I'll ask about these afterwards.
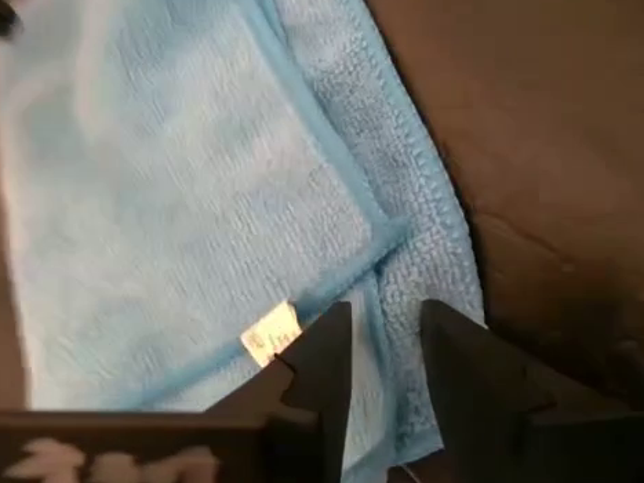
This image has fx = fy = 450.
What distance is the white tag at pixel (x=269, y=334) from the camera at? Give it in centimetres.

Around 13.5 cm

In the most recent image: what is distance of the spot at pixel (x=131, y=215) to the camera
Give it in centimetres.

Around 17.3 cm

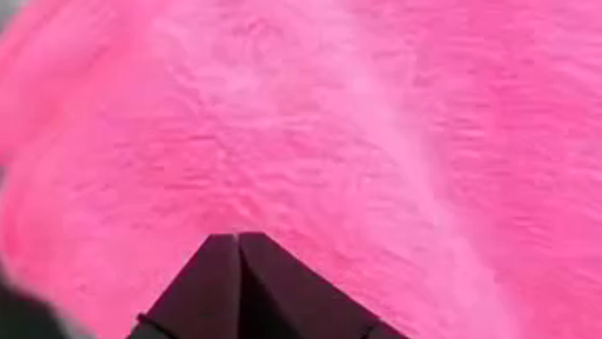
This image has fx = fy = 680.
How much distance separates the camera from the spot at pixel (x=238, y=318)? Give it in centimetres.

Around 7.8 cm

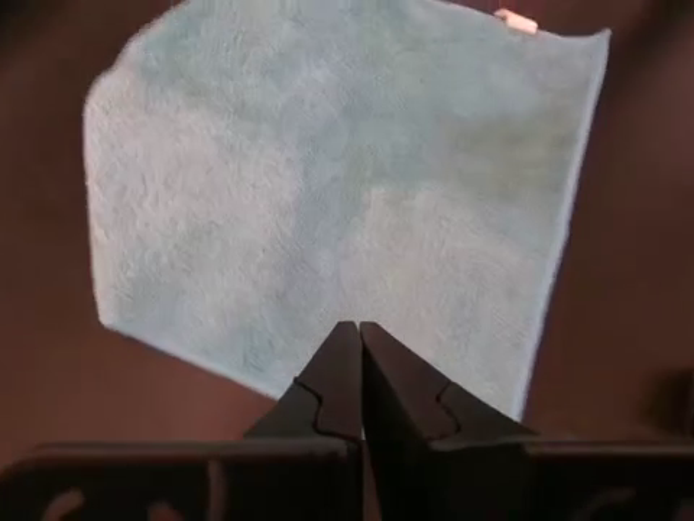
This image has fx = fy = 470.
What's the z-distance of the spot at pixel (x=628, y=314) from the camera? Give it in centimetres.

Around 26.9 cm

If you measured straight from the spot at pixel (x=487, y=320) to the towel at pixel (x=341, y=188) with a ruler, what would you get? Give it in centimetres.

Around 11.1 cm

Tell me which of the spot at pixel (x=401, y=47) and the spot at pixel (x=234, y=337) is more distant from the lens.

The spot at pixel (x=401, y=47)

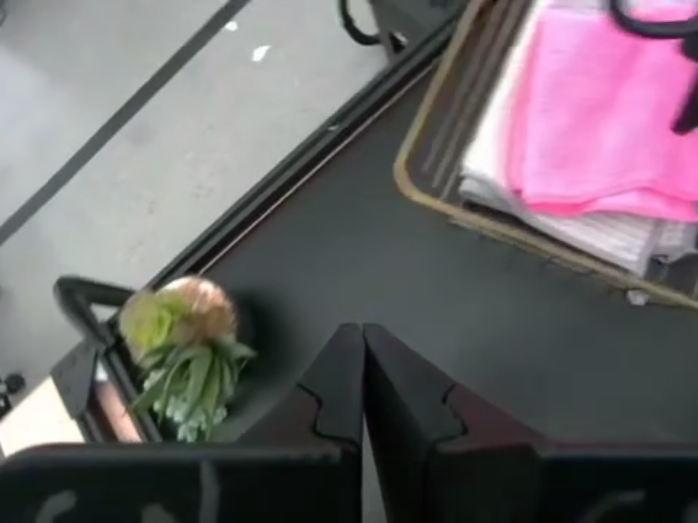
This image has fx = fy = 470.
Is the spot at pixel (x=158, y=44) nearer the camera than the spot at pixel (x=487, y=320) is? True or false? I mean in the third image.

False

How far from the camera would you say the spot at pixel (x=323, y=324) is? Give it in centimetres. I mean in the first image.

Around 8.9 cm

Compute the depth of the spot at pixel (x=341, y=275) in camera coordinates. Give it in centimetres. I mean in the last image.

Around 42.6 cm

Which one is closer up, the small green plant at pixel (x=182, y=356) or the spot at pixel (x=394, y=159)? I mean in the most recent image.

The small green plant at pixel (x=182, y=356)

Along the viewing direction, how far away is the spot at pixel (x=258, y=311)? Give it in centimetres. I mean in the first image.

Around 14.0 cm

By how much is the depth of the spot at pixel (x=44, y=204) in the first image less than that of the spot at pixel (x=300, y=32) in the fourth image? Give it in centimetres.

126.6 cm

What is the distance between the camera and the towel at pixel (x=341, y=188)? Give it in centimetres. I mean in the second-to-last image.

Around 27.8 cm

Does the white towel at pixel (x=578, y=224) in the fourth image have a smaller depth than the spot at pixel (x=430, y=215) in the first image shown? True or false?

False

